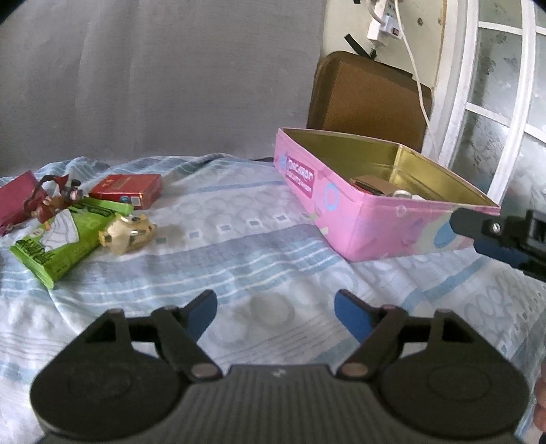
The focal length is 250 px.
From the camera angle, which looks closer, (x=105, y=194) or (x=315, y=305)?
(x=315, y=305)

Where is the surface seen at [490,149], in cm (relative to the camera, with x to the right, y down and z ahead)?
(53.8, -21.3, 45.3)

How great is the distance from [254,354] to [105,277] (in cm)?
13.9

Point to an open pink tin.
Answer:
[358, 219]

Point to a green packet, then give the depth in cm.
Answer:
(65, 239), 16.8 cm

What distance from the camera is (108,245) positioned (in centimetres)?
18.8

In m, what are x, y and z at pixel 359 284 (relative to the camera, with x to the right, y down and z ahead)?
(0.069, 0.044, 0.208)

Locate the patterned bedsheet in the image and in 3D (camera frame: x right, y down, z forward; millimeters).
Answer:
(239,253), at (-37, 18, 229)

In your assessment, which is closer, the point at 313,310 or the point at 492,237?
the point at 492,237

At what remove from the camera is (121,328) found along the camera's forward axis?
0.237 feet

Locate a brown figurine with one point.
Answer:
(55, 202)

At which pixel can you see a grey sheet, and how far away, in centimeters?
[154,85], 36.2 centimeters

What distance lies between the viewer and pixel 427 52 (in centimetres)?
46.4

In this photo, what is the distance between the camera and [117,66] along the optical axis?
311 millimetres

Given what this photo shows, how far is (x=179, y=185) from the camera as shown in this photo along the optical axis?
335 millimetres

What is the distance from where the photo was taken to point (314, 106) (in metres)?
0.475

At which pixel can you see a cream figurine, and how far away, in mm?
(128, 232), 195 mm

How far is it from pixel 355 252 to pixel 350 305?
0.407ft

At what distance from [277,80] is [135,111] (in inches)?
10.95

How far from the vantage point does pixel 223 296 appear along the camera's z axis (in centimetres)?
18.4

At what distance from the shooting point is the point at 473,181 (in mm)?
524

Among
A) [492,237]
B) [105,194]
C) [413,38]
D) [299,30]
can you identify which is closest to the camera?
[492,237]

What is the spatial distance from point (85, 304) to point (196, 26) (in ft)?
1.494
